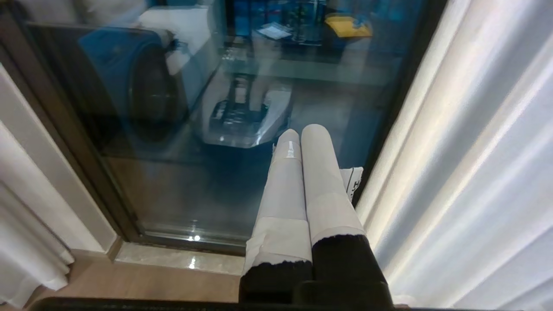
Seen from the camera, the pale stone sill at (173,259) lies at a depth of 125 cm.
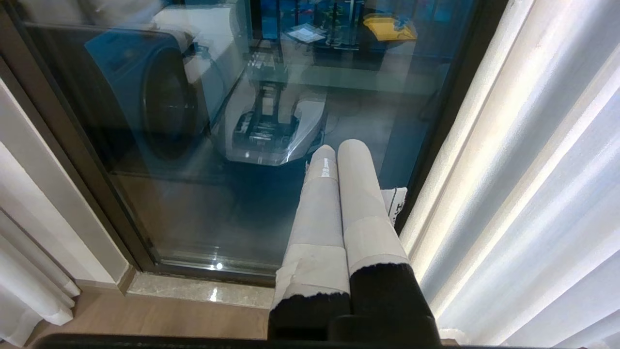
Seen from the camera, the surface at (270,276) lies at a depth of 123 cm.
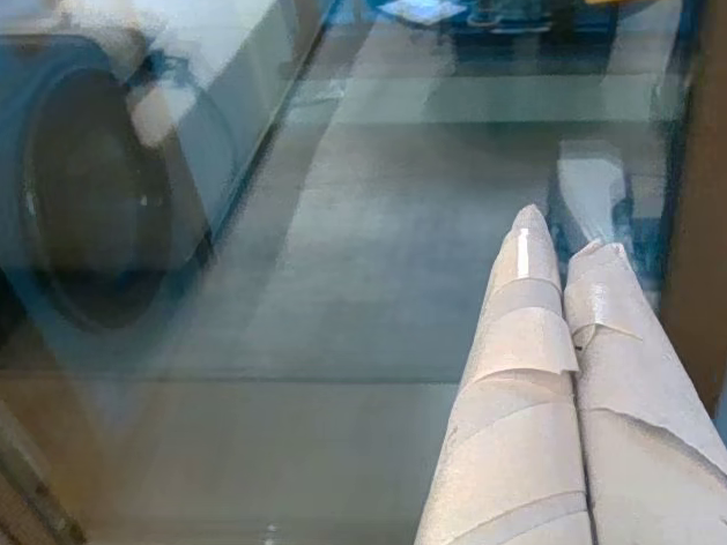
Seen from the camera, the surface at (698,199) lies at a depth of 66 cm.
